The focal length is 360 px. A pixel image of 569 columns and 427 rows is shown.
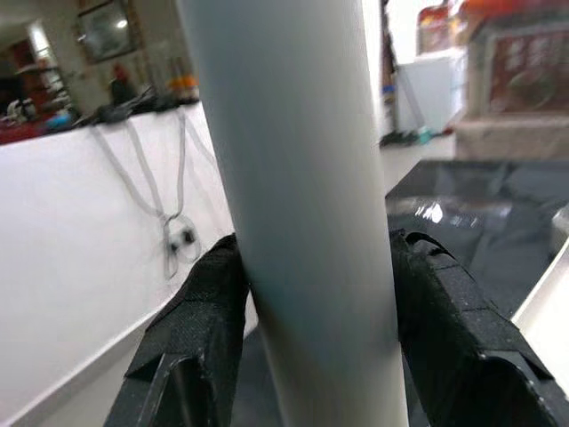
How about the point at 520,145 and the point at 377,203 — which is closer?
the point at 377,203

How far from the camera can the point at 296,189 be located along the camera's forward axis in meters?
0.068

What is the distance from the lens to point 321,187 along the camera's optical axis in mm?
67

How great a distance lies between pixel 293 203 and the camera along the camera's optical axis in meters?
0.068

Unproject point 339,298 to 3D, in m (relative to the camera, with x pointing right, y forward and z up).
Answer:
(0.011, 0.072, -0.019)

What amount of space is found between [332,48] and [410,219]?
40.7 centimetres

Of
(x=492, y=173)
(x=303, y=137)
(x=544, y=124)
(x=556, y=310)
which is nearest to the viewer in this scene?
(x=303, y=137)

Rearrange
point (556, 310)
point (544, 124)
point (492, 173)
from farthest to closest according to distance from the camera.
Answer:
point (544, 124), point (492, 173), point (556, 310)

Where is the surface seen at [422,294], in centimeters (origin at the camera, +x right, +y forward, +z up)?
(2.9, 7.5, -1.9)

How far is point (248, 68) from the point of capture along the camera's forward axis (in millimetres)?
63

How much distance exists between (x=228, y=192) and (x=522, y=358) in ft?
0.200

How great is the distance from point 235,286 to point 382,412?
0.154ft

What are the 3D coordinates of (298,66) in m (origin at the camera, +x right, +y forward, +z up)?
(0.003, 0.062, 0.024)

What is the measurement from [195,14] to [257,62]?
1.5 cm

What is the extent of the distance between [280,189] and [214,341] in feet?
0.099

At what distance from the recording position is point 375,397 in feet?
0.269

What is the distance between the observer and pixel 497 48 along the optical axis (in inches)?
32.44

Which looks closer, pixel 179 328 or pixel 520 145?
pixel 179 328

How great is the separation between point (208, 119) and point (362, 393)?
0.070 m

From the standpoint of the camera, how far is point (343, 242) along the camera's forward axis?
0.229ft

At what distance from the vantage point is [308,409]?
85 mm

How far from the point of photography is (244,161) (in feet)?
0.227
